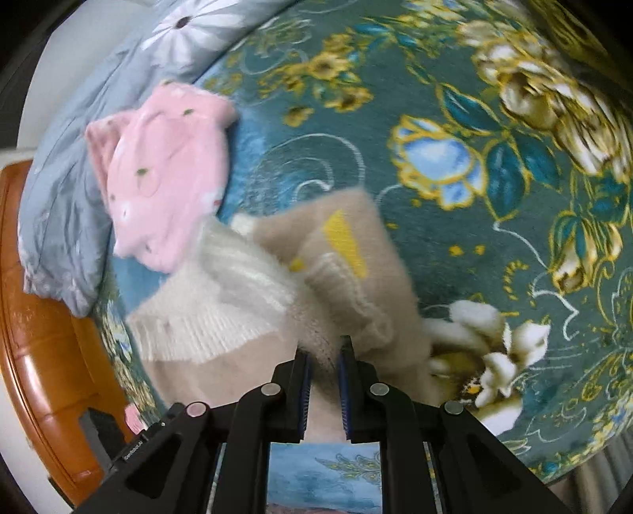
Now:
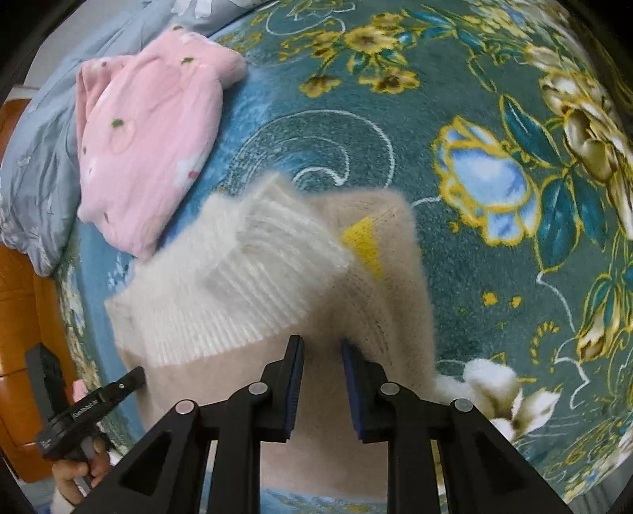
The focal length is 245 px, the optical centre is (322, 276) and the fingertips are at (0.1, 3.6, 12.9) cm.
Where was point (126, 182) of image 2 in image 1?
[162, 217]
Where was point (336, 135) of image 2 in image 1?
[317, 153]
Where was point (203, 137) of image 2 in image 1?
[219, 172]
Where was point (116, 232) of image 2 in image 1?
[160, 259]
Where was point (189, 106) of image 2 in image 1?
[201, 150]
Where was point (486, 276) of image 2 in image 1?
[448, 234]
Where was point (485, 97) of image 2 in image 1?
[425, 91]
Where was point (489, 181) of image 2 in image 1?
[438, 160]
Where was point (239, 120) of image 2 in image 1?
[243, 153]
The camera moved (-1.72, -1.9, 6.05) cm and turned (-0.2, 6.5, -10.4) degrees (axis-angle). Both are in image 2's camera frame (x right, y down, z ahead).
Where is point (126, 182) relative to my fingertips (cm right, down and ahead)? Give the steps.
In image 1: (162, 217)
Lens distortion: too large to triangulate
Estimated depth ~ 17.9 cm
Right of the camera ~ -20.4 cm
Down from the camera ~ -9.8 cm
From the fingertips = (right, down, depth) - fingertips = (-20.4, -9.8, 17.9) - (0.1, 3.6, 12.9) = (-20.5, -13.4, 5.0) cm
Would the fingertips close on that exact spot? no
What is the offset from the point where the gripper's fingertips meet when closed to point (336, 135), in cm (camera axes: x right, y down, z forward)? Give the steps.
In image 1: (317, 153)
Lens distortion: significant, but it mostly cancels in the depth
Without the rotation = (317, 153) rotated by (0.2, -6.5, 10.4) degrees = (312, 150)
Parallax in x = 312 - 336 = -24 px
Pixels from centre = 312 - 322 = -10 px
Depth = (focal length * move right - pixels from centre * move ahead) / parallax = (245 * (-1.72) - (-10) * 6.05) / (-24) = (-421.4 - (-60.5)) / (-24) = -360.9 / (-24) = 15.0 cm
Right of the camera ~ 1.0 cm
Down from the camera ~ -9.9 cm
From the fingertips = (right, down, depth) - fingertips = (1.0, -9.9, 15.0) - (0.1, 3.6, 12.9) = (0.9, -13.5, 2.1) cm
Would the fingertips close on that exact spot? no
